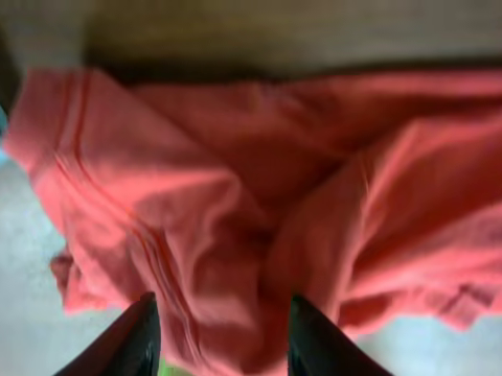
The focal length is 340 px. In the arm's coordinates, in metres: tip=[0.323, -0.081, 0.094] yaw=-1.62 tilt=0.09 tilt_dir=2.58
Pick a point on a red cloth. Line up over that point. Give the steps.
Red cloth: pixel (347, 189)
Spot straight below the gripper: (229, 201)
Offset right in the picture ≈ 0.051 m
Offset up in the picture ≈ 0.004 m
Picture right, in the arm's axes = (cos(yaw), sin(yaw)) = (cos(-1.62), sin(-1.62)) = (-0.049, -0.999)
Picture up, in the arm's axes = (-sin(yaw), cos(yaw)) = (0.999, -0.049)
Move = offset right × picture right + offset up × picture up = 0.051 × (-0.049, -0.999) + 0.004 × (0.999, -0.049) = (0.001, -0.051) m
New position = tip + move = (0.323, -0.081) + (0.001, -0.051) = (0.324, -0.132) m
Distance to move = √(0.001² + (-0.051)²) = 0.051 m
Lined up before moving (within 0.02 m)? 0.051 ≥ 0.02, so no
